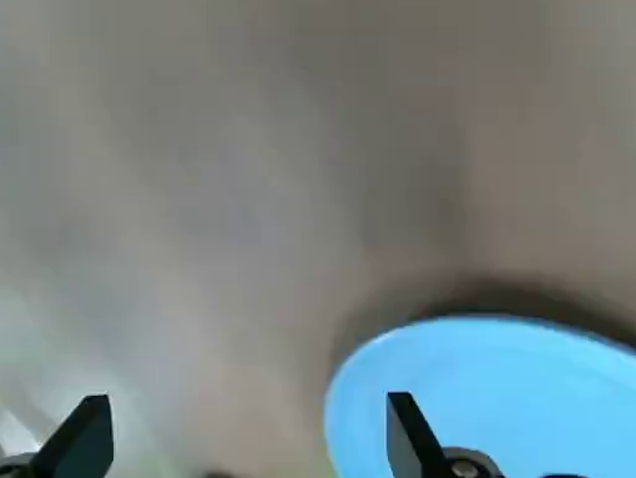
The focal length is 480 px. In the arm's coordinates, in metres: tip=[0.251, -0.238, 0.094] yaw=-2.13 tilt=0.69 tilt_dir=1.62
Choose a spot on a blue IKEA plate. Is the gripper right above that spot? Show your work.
Blue IKEA plate: pixel (545, 397)
Going straight down, the gripper lands at: (377, 263)
Error right in the image: about 0.082 m
Error up in the image: about -0.036 m
Image right, in the arm's axes = (cos(yaw), sin(yaw)) = (cos(-2.13), sin(-2.13)) = (-0.531, -0.848)
Image up, in the arm's axes = (-sin(yaw), cos(yaw)) = (0.848, -0.531)
Move = error right * image right + error up * image up = 0.082 * (-0.531, -0.848) + (-0.036) * (0.848, -0.531) = (-0.074, -0.050) m
Target = tip + move = (0.251, -0.238) + (-0.074, -0.050) = (0.177, -0.288) m
Length of the move = sqrt((-0.074)^2 + (-0.050)^2) = 0.089 m
Lined up (within 0.02 m)? 0.089 >= 0.02, so no
